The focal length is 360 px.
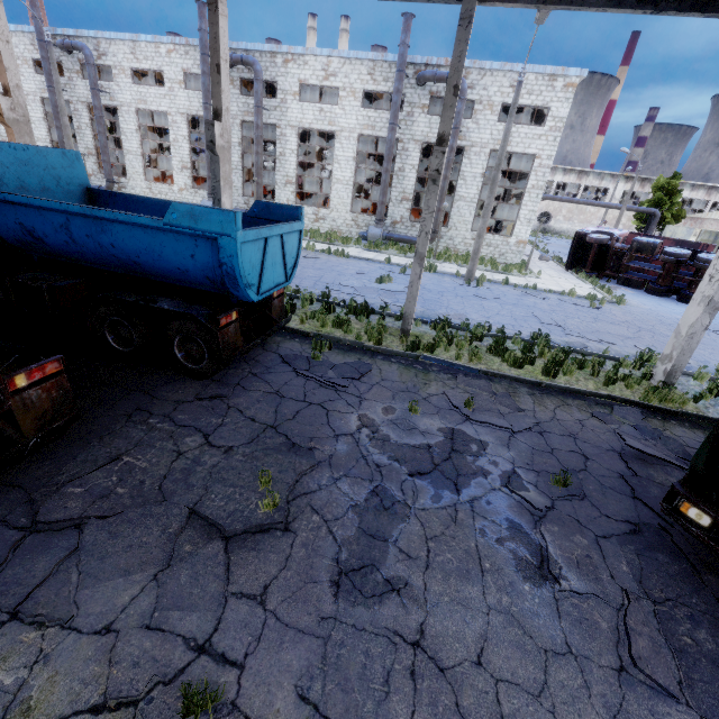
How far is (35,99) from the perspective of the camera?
1164 inches

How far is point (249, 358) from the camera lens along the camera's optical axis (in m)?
8.23

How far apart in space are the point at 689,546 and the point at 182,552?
6.48 m

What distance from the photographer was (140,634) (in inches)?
126

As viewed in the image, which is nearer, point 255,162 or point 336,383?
point 336,383

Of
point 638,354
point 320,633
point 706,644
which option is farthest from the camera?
point 638,354

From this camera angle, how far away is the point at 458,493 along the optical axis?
530 centimetres

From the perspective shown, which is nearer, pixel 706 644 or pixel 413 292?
pixel 706 644

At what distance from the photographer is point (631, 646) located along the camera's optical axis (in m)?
3.58

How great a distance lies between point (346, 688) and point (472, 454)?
387 centimetres

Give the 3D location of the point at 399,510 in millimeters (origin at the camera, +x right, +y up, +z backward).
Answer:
(543, -2056, -4891)

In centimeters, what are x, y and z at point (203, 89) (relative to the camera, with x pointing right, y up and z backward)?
(-1084, 1882, -2505)

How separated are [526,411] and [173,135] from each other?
33.0 m

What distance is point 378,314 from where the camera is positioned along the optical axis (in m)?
12.2

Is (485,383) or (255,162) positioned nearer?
(485,383)

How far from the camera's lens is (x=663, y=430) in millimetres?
7652

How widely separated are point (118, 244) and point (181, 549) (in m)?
5.36

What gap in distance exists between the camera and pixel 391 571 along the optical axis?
13.5 ft

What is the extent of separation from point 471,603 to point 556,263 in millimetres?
31077

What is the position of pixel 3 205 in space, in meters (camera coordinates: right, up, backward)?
(-6.53, 2.84, -6.60)

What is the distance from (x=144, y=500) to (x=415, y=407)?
4596 millimetres

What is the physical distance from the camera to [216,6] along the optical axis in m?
8.63

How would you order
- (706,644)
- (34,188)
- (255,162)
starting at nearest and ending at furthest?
1. (706,644)
2. (34,188)
3. (255,162)
